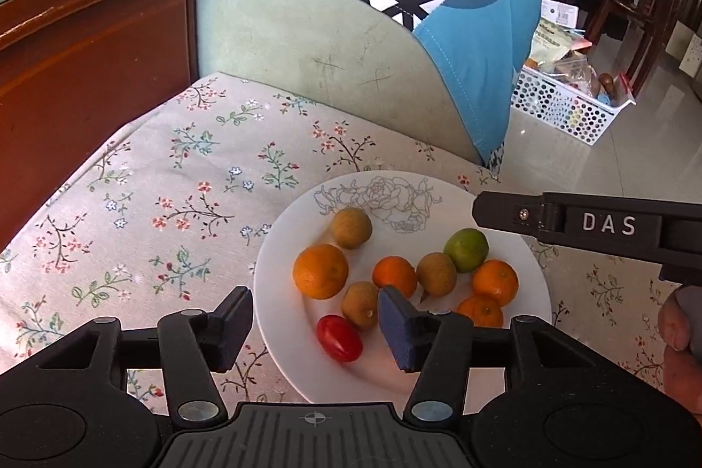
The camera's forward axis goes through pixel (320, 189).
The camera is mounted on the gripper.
Input: How many millimeters is the green citrus from the camera along each axis? The axes are x right, y down, z forward; give signed x, y, z.
Output: (99, 34, 252)
